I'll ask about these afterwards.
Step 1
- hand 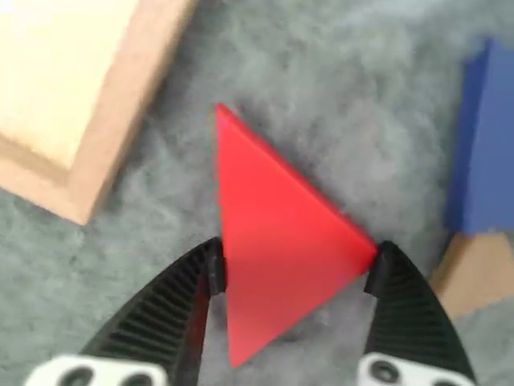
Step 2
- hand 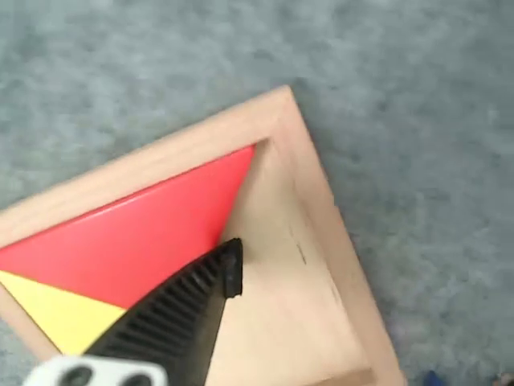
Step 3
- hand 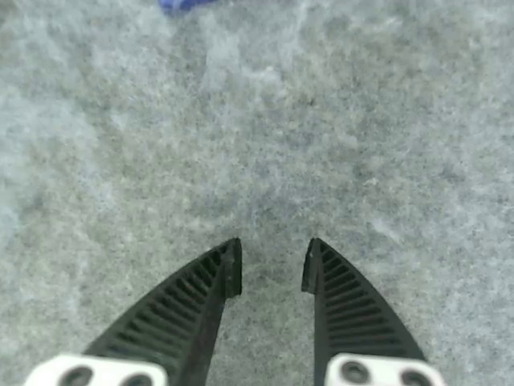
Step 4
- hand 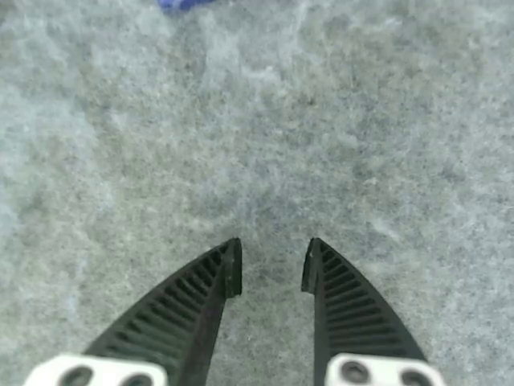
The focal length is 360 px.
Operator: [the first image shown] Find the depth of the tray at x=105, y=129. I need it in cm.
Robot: 10.0
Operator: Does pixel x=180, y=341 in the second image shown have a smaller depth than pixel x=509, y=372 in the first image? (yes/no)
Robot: Yes.
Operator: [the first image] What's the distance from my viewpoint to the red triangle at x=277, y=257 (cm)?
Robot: 11.4
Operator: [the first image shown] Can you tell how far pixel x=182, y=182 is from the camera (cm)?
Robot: 11.5
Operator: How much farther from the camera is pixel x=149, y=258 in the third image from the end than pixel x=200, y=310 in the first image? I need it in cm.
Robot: 2.4
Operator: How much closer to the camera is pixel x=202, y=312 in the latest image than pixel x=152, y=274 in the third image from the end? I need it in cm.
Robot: 3.6
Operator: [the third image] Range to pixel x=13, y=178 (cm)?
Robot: 12.1
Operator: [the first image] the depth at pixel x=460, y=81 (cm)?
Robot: 9.9
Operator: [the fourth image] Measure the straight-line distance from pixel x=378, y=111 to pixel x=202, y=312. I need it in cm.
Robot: 9.8
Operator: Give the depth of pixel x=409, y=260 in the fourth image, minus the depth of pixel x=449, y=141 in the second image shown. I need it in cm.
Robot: 2.6
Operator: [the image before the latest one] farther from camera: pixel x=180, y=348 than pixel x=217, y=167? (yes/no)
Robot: No.
